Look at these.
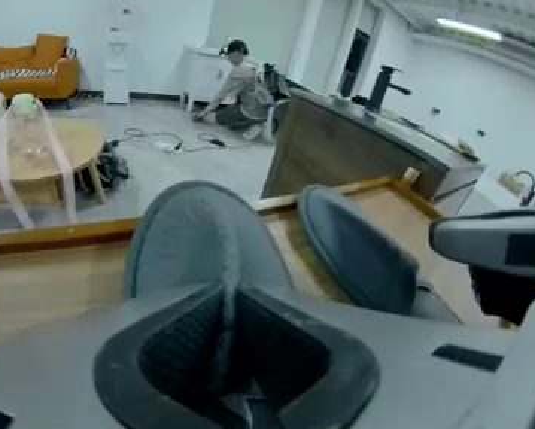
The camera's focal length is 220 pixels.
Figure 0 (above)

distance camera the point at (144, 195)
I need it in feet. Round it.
4
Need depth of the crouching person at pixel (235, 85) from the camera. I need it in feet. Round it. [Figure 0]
6
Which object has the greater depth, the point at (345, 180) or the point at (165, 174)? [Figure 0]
point at (165, 174)
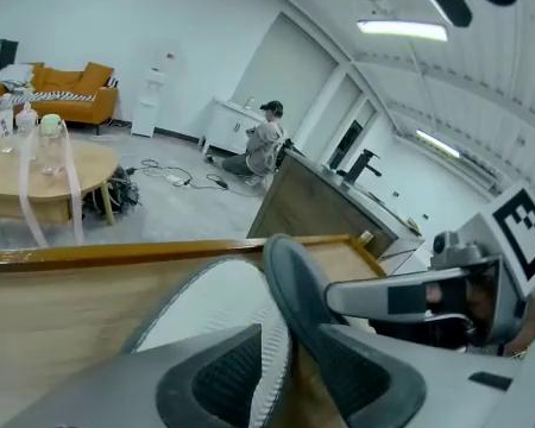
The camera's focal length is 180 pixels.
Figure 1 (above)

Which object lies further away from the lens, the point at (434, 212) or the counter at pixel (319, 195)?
point at (434, 212)
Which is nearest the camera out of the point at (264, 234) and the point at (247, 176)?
point at (264, 234)
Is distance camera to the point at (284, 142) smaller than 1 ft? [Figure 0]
no
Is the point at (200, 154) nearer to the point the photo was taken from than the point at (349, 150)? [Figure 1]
yes
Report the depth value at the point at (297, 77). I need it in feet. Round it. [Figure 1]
9
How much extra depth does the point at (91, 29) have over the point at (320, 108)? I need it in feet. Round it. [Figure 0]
3
